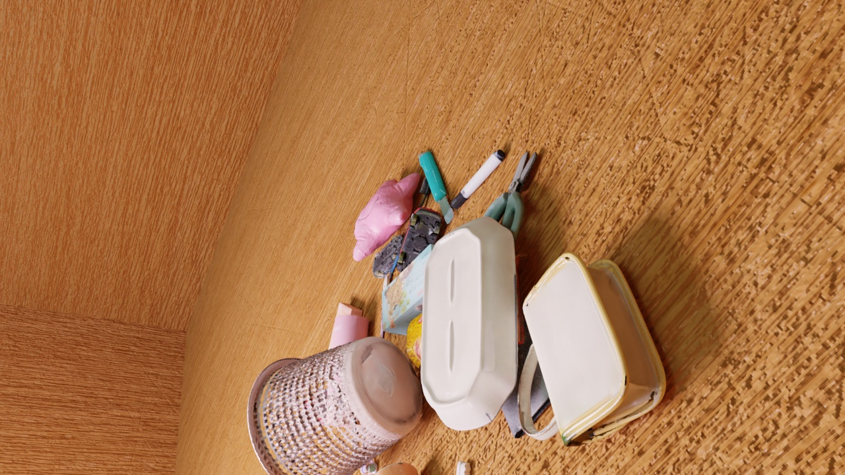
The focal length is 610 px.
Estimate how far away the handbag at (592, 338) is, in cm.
61.6
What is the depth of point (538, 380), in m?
0.694
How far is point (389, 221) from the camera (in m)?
1.084
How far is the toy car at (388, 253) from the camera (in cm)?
110.2
